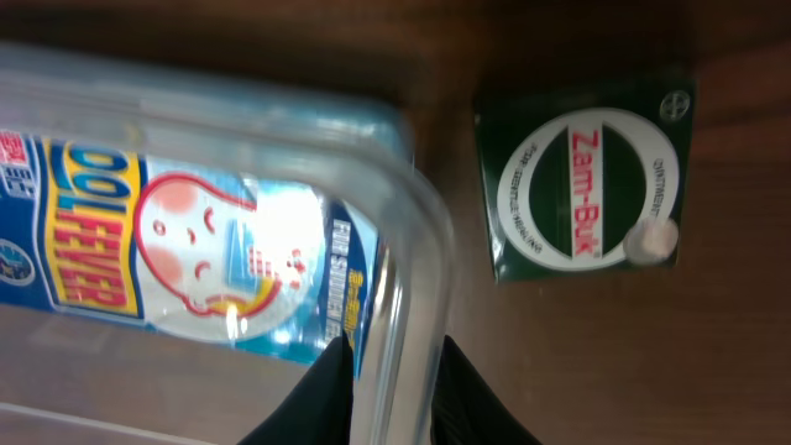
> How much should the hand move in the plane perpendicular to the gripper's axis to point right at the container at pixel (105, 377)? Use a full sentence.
The alignment correction needed for the container at pixel (105, 377) in the gripper's frame is 16.9 cm left and 11.0 cm down.
